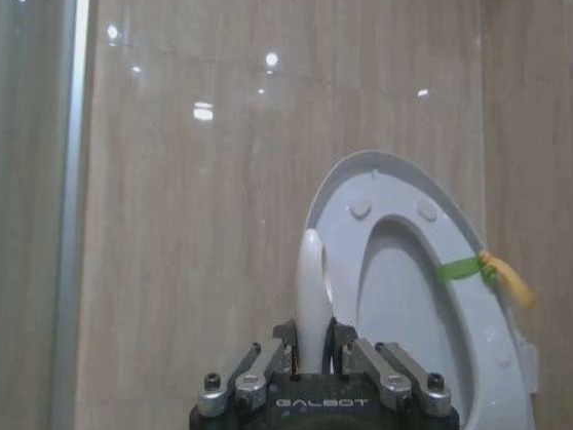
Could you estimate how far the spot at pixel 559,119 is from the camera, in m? 0.770 meters
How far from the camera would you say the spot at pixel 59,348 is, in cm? 66.7 centimeters
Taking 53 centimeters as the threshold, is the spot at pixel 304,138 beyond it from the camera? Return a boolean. True
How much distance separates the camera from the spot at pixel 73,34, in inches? 29.5 inches
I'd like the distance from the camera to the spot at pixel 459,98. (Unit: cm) 98.5 centimeters
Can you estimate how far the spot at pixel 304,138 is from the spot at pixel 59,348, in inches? 25.2 inches
